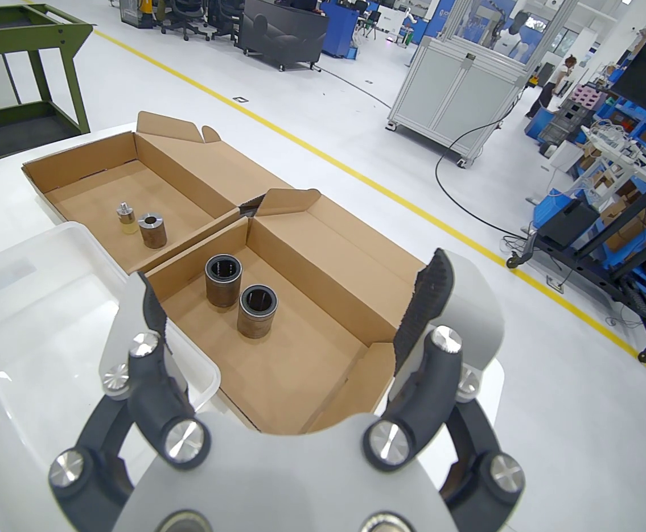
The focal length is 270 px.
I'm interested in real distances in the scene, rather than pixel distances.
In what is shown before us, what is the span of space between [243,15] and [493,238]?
3.967m

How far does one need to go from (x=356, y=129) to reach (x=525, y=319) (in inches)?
86.66

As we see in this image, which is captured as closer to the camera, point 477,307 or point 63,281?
point 477,307

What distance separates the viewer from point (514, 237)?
223.4 centimetres

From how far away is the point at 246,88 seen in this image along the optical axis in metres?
2.678

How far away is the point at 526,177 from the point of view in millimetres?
3352

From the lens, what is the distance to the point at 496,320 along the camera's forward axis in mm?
86

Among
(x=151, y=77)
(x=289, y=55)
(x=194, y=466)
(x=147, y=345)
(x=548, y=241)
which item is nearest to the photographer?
(x=194, y=466)

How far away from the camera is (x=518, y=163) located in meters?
3.564

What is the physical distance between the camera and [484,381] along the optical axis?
48.4 cm

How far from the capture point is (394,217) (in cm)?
188.1

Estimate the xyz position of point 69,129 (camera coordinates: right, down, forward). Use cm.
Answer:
(-91.5, -49.4, 85.3)

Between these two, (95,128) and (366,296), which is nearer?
(366,296)

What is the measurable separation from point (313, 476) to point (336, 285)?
379mm

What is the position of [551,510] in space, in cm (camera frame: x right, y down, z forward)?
(84.7, 90.5, 98.0)

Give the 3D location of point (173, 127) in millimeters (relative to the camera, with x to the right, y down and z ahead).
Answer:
(-364, -336, 612)

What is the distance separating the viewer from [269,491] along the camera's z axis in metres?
0.052

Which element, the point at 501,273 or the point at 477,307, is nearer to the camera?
the point at 477,307

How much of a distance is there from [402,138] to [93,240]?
3187 millimetres

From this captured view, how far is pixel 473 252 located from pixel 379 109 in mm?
2495

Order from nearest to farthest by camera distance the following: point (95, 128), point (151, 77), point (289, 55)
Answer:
point (95, 128) → point (151, 77) → point (289, 55)

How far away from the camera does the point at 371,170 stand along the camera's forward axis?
2.246m

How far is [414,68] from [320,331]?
312.0 cm
